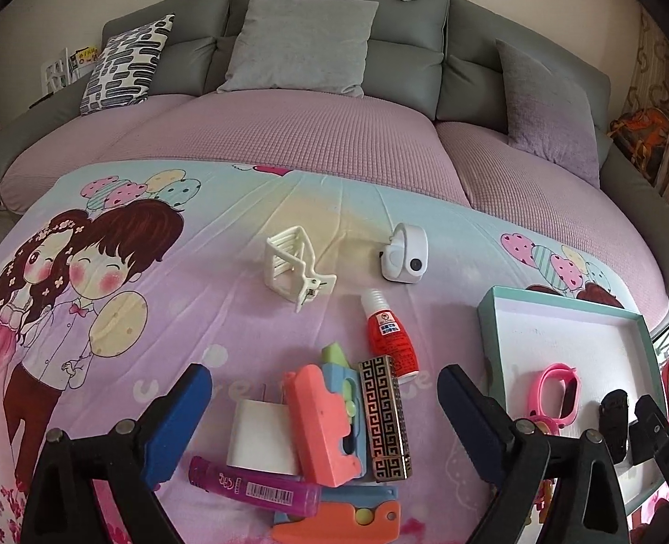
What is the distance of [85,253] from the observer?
0.722 feet

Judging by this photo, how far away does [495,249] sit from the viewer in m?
0.291

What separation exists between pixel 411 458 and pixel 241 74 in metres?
0.863

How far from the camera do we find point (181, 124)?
0.480 m

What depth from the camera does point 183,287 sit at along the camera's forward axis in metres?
0.215

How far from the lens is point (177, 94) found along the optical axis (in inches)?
30.18

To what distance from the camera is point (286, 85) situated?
631 millimetres

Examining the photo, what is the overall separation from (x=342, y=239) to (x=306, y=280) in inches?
3.58

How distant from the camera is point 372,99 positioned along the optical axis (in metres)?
0.683

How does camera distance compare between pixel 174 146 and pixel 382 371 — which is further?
pixel 174 146

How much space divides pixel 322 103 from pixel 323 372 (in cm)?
60.8

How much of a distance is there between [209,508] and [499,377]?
208 mm

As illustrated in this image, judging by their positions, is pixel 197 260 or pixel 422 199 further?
pixel 422 199

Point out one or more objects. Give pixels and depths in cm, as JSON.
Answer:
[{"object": "patterned black-and-gold case", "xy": [383, 418], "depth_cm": 15.2}, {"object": "red glue bottle", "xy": [388, 335], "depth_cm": 19.3}, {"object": "white charger", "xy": [263, 437], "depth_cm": 13.4}, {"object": "purple tube", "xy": [254, 481], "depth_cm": 11.7}, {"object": "white watch", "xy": [405, 256], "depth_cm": 21.6}, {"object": "coral toy gun", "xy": [319, 427], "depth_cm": 12.9}]

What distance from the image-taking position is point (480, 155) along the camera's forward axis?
53.6 cm

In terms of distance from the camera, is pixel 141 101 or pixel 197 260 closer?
pixel 197 260

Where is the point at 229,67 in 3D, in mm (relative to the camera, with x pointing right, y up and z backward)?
(-294, 600, -627)

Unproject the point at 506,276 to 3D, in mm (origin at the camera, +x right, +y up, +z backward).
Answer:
(184, -3, -265)
